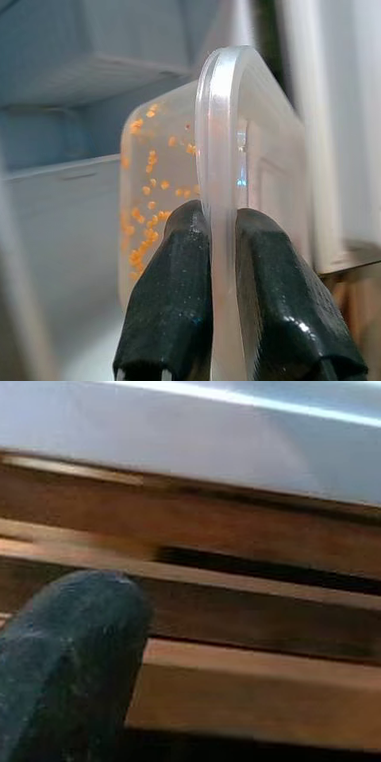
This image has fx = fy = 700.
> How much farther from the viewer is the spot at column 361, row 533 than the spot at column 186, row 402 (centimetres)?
2.5
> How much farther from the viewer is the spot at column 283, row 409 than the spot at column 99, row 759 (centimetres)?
7.2
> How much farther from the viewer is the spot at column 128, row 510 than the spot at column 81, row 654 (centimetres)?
10.8
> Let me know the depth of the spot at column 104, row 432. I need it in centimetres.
16.3
